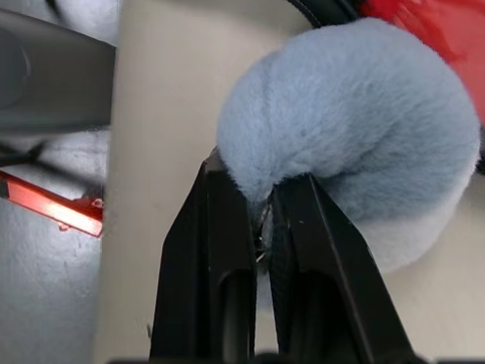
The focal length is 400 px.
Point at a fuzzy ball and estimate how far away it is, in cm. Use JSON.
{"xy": [355, 125], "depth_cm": 7.8}
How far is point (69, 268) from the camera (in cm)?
85.7
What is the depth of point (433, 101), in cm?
8.0
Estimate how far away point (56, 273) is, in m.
0.857
